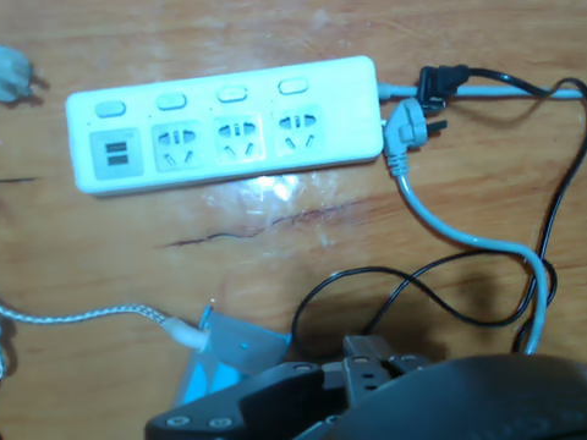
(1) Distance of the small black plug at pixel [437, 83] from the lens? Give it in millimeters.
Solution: 370 millimeters
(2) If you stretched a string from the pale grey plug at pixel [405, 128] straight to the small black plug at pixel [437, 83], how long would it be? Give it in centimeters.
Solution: 3.6 centimeters
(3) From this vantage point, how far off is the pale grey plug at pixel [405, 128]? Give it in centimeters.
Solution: 38.6 centimeters
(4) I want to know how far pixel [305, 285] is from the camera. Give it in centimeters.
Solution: 41.0 centimeters
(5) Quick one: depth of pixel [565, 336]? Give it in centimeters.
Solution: 41.7 centimeters
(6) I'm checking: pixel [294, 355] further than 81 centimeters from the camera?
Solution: no
